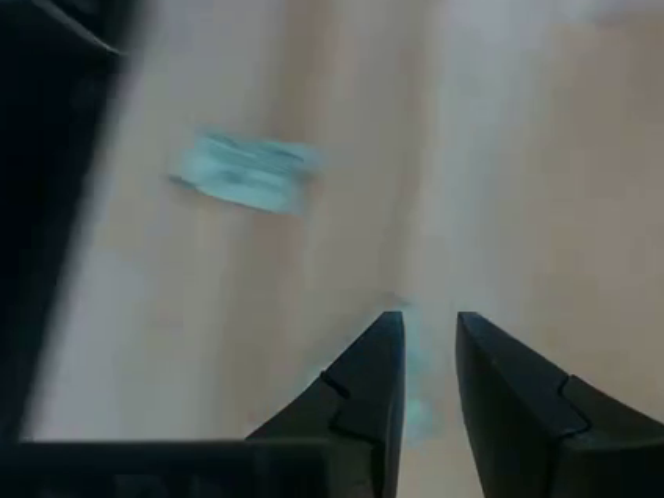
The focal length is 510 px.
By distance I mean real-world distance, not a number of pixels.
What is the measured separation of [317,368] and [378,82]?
11.2 cm

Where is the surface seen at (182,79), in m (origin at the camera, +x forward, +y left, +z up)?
(0.232, 0.064, 0.074)

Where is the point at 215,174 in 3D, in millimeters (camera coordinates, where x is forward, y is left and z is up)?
(205, 44, 29)

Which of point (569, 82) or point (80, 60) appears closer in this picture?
point (569, 82)

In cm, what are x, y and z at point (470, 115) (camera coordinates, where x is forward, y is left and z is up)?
(18.6, -5.2, 5.0)

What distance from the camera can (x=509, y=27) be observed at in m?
0.190

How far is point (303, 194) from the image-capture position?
0.200 metres

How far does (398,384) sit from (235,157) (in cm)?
14.5

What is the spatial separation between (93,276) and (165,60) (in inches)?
3.91

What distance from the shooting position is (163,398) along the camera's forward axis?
0.197 meters

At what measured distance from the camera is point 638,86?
0.169m

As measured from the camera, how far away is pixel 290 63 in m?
0.216

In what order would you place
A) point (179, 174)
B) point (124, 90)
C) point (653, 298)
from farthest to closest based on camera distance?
1. point (124, 90)
2. point (179, 174)
3. point (653, 298)

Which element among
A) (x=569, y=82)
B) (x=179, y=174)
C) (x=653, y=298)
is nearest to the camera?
(x=653, y=298)

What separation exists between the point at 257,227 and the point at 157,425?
3.20 inches

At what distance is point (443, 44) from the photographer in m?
0.197

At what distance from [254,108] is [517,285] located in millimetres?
127

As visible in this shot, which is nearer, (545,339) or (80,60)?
(545,339)

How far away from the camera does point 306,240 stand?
19.5cm

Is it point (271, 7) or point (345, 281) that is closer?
point (345, 281)

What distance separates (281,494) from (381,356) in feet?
0.154

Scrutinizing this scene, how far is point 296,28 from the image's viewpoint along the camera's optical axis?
0.220m

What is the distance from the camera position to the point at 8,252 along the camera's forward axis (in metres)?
0.237
